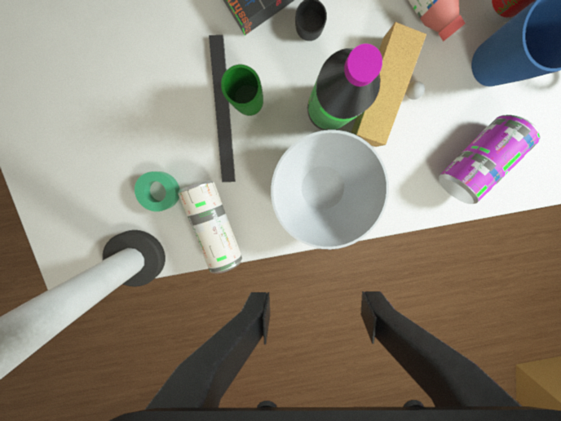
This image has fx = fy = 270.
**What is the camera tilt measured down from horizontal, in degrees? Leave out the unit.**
81

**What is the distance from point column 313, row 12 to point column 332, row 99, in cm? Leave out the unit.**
20

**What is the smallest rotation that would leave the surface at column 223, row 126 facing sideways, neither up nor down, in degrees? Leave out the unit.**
90

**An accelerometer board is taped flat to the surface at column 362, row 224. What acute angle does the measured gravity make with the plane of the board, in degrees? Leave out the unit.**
19

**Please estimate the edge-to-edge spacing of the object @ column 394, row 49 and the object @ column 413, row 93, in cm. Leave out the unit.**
1

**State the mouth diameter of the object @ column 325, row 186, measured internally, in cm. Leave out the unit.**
15

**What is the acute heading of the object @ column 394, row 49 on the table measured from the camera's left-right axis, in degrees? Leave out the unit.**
73

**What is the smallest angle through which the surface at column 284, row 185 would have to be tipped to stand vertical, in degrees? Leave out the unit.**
35

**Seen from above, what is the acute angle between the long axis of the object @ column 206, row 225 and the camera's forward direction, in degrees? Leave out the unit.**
21

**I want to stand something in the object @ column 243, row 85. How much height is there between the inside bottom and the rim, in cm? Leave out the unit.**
7

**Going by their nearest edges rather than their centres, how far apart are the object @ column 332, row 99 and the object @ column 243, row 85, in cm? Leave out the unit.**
6

